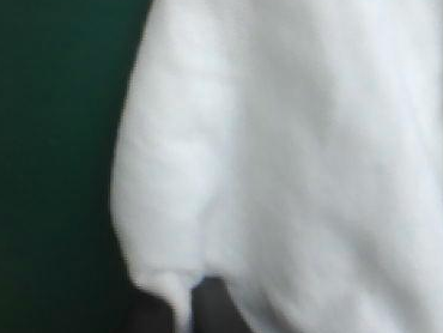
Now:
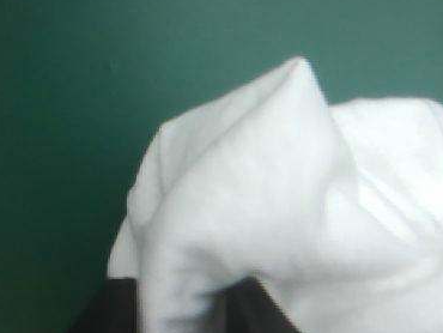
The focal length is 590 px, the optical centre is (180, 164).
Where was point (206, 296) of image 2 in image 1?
moved
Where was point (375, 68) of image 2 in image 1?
out of view
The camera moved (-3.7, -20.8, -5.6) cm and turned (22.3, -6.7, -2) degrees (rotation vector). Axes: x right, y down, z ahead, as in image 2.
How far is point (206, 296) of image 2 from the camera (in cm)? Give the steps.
Match in image 1: it moved, so can't triangulate
Depth: about 11.7 cm
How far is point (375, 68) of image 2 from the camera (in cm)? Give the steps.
Match in image 1: out of view, so can't triangulate
Depth: about 16.4 cm
